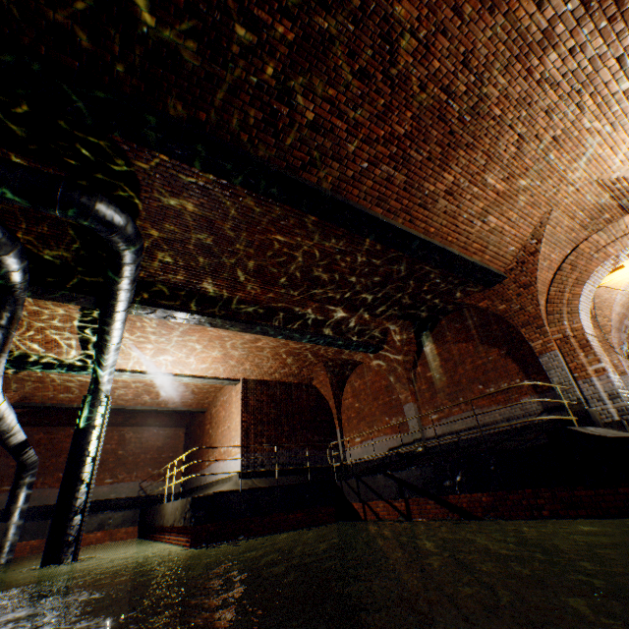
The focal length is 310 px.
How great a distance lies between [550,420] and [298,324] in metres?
7.35

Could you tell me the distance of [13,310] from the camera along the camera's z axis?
6016mm

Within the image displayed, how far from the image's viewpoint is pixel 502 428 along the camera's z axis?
9141 millimetres

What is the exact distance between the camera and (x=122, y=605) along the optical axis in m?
14.0

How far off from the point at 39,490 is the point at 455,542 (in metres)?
19.5

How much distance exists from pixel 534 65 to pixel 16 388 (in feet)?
59.9

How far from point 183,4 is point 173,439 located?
2153 cm

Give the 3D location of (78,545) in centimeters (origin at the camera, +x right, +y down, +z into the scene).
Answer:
(-651, 637, 866)

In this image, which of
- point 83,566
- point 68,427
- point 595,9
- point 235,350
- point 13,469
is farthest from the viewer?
point 68,427

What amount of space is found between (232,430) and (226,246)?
30.4ft

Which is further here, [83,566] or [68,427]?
[68,427]

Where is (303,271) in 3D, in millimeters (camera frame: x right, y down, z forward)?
(-298, -1126, 8281)

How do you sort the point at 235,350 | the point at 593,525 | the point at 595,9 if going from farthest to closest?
the point at 235,350 → the point at 593,525 → the point at 595,9

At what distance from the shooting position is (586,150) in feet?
19.6

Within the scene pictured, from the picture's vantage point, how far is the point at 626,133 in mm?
5656

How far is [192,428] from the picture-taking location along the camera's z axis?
19359 millimetres

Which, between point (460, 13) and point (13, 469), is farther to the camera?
point (13, 469)

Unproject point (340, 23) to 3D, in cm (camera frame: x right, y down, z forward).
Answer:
(33, -367, 396)

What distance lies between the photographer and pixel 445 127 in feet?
17.3

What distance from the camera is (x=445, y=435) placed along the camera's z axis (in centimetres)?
1059

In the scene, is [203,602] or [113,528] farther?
[113,528]

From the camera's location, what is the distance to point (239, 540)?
349 inches

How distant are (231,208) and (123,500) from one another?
62.1 feet
